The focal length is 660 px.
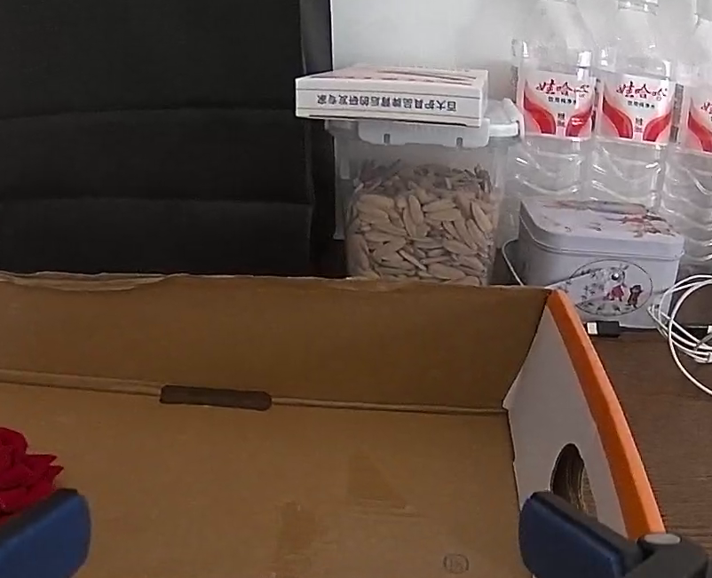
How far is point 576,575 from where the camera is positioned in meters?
0.101

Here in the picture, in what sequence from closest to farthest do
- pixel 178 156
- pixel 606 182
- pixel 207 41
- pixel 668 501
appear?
pixel 668 501 < pixel 207 41 < pixel 178 156 < pixel 606 182

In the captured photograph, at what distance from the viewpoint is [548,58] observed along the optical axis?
17.46 inches

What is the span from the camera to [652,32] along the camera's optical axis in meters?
0.430

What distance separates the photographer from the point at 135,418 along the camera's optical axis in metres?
0.314

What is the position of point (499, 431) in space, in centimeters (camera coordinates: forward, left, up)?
(30.9, -7.0, -6.8)

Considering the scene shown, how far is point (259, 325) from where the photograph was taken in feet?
1.027

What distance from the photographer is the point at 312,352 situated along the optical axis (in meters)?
0.317

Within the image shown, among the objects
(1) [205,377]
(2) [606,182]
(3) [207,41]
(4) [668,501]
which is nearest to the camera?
(4) [668,501]

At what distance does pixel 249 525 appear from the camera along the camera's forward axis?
9.98 inches

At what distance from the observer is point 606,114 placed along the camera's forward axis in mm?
445

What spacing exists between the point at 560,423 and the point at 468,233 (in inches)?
7.60

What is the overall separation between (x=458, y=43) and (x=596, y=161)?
5.37 inches

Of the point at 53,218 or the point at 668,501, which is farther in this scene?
the point at 53,218

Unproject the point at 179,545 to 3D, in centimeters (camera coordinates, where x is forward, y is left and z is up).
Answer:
(24.2, 6.9, -10.1)

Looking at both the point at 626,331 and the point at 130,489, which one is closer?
the point at 130,489

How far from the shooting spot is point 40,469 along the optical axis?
249mm

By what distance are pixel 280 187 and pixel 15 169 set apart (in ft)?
0.676

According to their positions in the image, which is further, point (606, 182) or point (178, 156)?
point (606, 182)

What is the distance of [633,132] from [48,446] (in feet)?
1.398

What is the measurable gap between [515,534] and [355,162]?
0.253m

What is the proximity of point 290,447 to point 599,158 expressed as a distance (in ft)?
1.025

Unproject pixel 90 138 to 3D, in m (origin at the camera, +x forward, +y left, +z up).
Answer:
(0.427, 0.182, 0.108)
